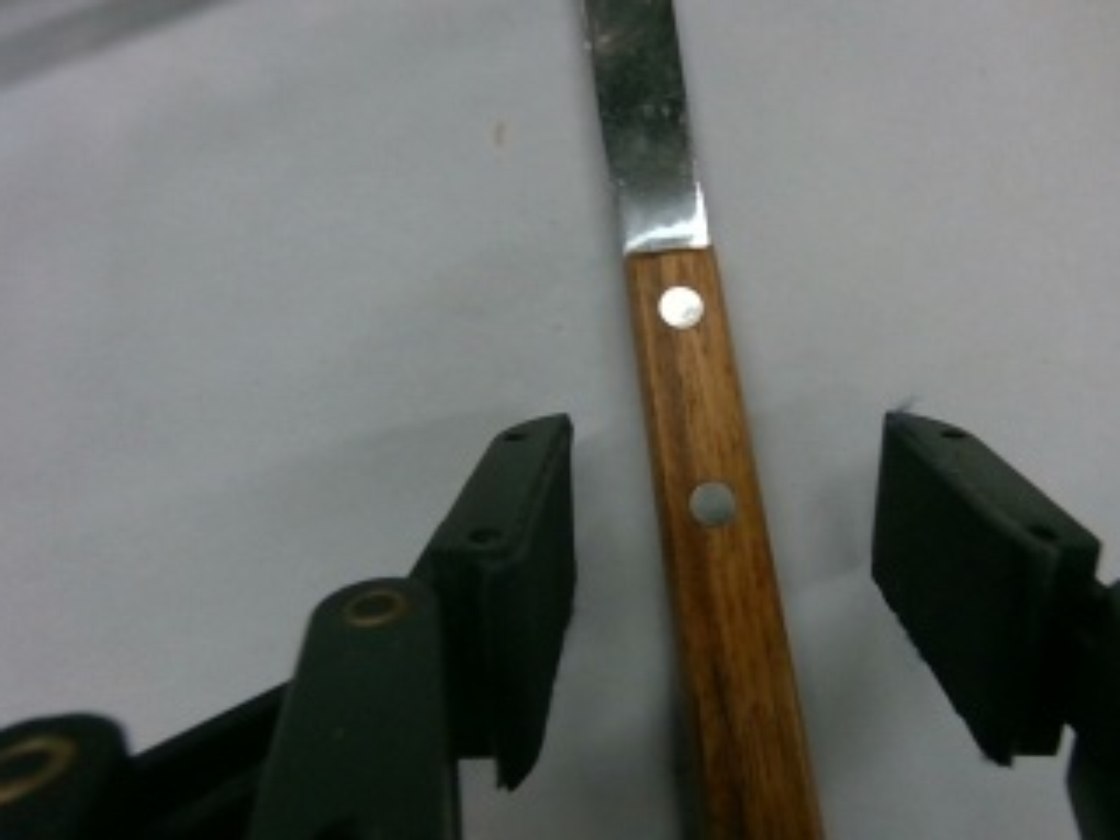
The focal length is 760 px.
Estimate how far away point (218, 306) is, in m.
0.11
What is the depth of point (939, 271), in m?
0.12
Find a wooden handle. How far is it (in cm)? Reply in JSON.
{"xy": [761, 806], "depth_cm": 9.2}
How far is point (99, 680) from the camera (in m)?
0.10
